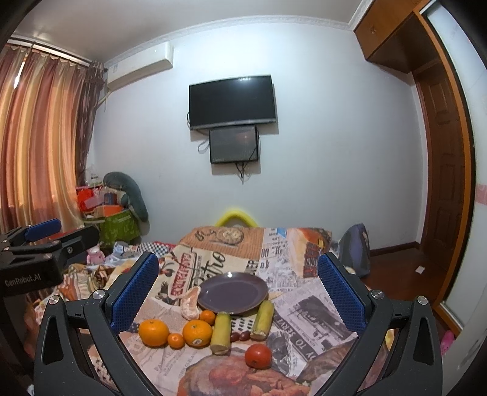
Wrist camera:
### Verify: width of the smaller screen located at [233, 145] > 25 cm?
yes

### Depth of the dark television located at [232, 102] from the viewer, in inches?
The camera is 56 in from the dark television located at [232, 102].

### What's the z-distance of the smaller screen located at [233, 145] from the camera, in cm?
It's 147 cm away.

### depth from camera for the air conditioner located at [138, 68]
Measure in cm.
Close to 136 cm.

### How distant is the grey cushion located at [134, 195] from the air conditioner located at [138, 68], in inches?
Roughly 52 in.

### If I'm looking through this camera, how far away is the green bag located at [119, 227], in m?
Looks like 1.45 m.

